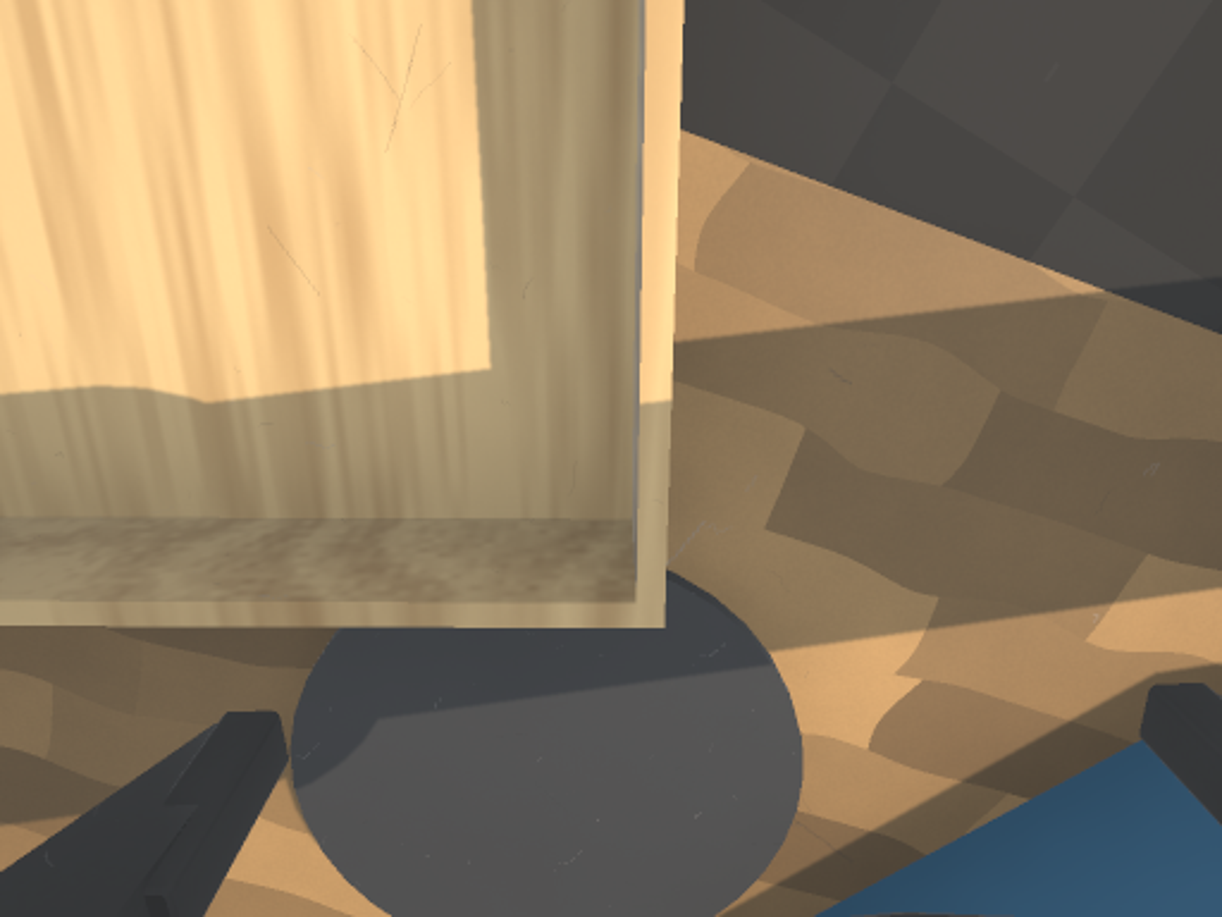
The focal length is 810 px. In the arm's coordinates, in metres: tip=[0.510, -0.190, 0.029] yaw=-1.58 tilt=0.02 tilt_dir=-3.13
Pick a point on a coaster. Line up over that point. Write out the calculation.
Coaster: at (550, 765)
Spot straight below the gripper: (680, 546)
Gap right in the image ≈ -0.027 m
Gap up in the image ≈ -0.045 m
Image right, in the arm's axes = (cos(yaw), sin(yaw)) = (cos(-1.58), sin(-1.58)) = (-0.009, -1.000)
Image up, in the arm's axes = (-sin(yaw), cos(yaw)) = (1.000, -0.009)
Move = gap right × image right + gap up × image up = -0.027 × (-0.009, -1.000) + (-0.045) × (1.000, -0.009) = (-0.045, 0.027) m
Goal = tip + move = (0.510, -0.190) + (-0.045, 0.027) = (0.465, -0.163) m
Distance to move = √((-0.045)² + 0.027²) = 0.052 m
Lined up before the move (within 0.02 m)? 0.052 ≥ 0.02, so no
